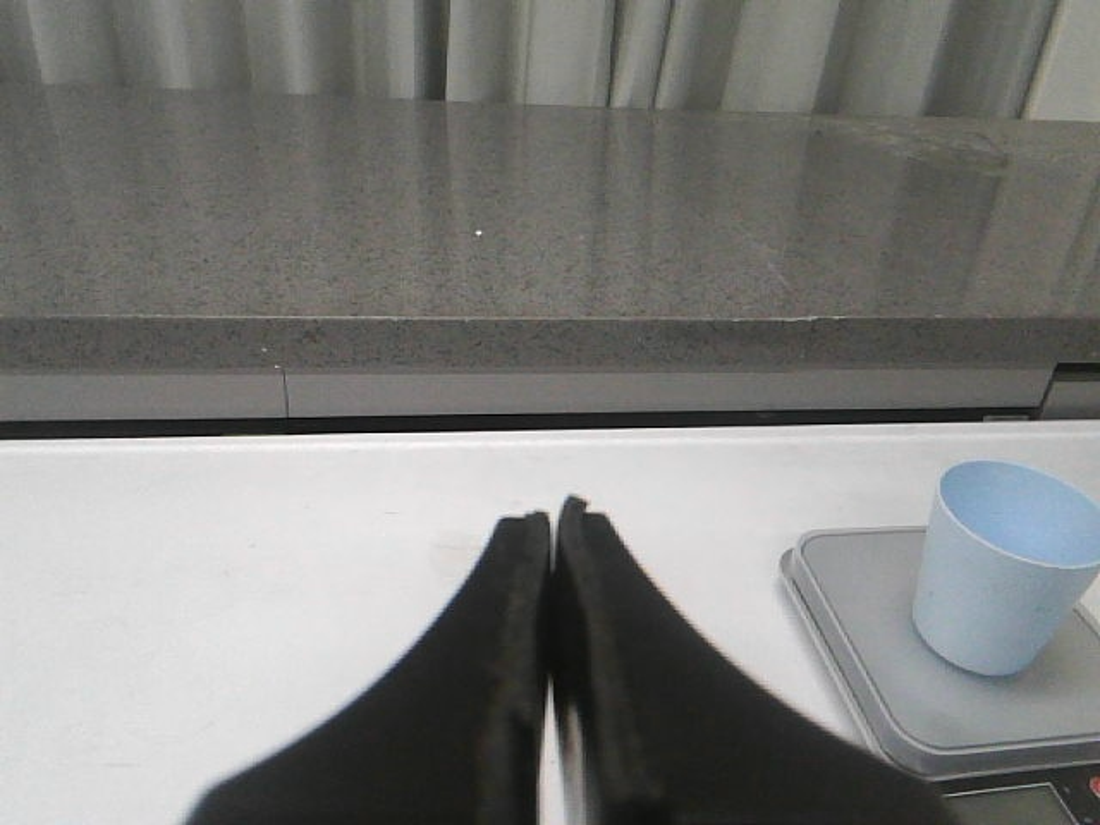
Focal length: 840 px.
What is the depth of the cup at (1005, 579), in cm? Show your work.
Physical size ≈ 10.2 cm
Endpoints: (983, 675), (1032, 467)
Apparent size = √((1032 - 983)² + (675 - 467)²) = 214 px
Distance = focal length × physical size / apparent size = 840 × 10.2 / 214 = 40.0 cm
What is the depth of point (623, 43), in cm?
111.4
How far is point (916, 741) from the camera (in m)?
0.375
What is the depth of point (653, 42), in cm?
111.0
